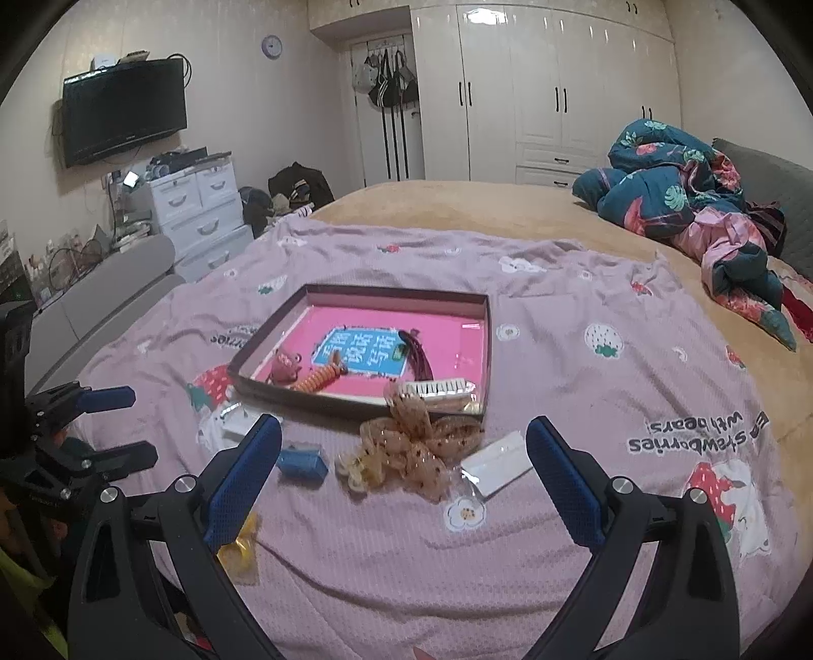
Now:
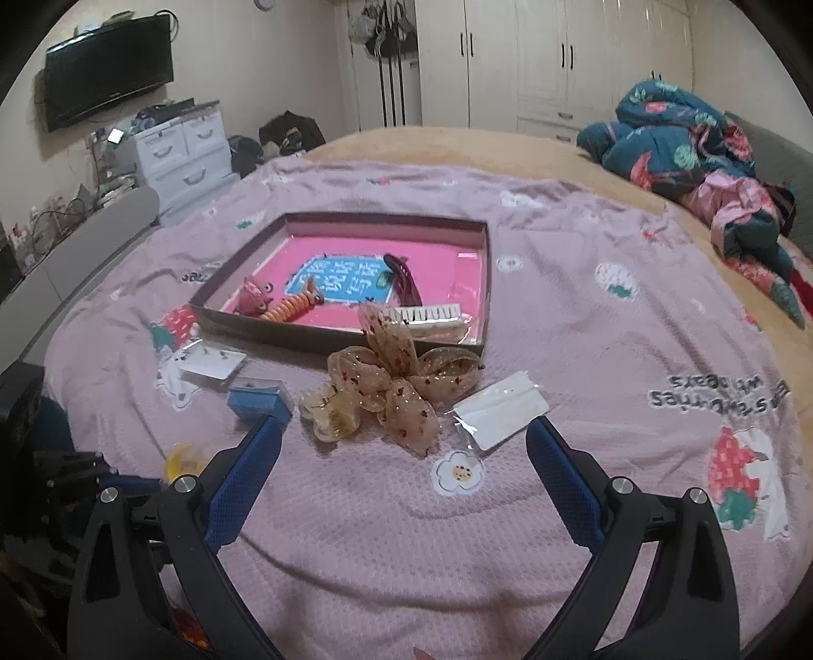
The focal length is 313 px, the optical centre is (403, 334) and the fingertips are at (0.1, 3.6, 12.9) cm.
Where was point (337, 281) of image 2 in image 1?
[357, 353]
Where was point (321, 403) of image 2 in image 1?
[354, 462]
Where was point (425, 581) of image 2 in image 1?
[440, 595]
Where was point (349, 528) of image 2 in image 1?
[379, 558]
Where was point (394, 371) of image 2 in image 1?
[412, 435]
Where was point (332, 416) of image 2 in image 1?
[363, 472]
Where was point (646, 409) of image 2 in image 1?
[624, 456]
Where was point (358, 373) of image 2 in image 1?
[385, 439]
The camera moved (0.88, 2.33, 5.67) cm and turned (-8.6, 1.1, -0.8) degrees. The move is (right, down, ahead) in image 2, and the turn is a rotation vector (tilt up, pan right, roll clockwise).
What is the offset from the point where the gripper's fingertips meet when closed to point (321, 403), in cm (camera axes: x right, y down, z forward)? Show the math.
In image 1: (354, 462)
Lens distortion: small
Corrected for the turn = (354, 462) rotated by (8.6, -1.1, 0.8) degrees = (349, 410)
Disparity in x = 349 − 321 = 28 px
Pixels from centre = 349 − 403 = -54 px
Depth = (focal length × move right − pixels from centre × move ahead) ÷ disparity = (313 × 0.88 − (-54) × 5.67) ÷ 28 = (275.44 − (-306.18)) ÷ 28 = 581.62 ÷ 28 = 20.8 cm
Right of the camera ≈ -5.7 cm
Down from the camera ≈ 4.8 cm
Offset = (right, down, depth) − fingertips = (-5.7, 4.8, 20.8) − (0.1, 3.6, 12.9) = (-5.8, 1.2, 7.9) cm
Between the fingers? no
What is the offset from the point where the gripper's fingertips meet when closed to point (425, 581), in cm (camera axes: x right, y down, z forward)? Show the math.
In image 1: (440, 595)
Lens distortion: too large to triangulate
Estimated depth ≈ 13.4 cm
Right of the camera ≈ 1.2 cm
Down from the camera ≈ 13.8 cm
Offset = (right, down, depth) − fingertips = (1.2, 13.8, 13.4) − (0.1, 3.6, 12.9) = (1.1, 10.2, 0.5) cm
Between the fingers? no
